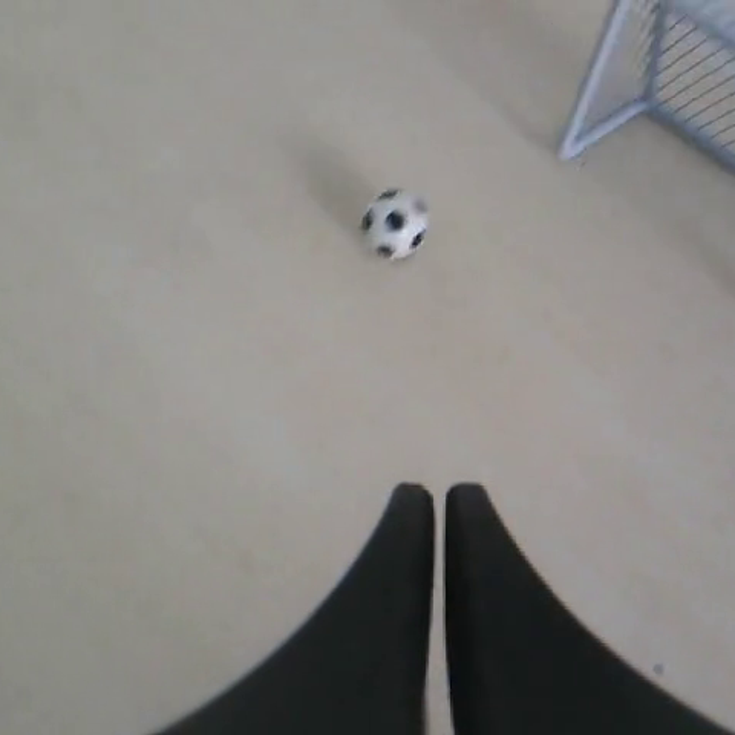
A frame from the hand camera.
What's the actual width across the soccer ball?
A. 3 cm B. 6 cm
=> A
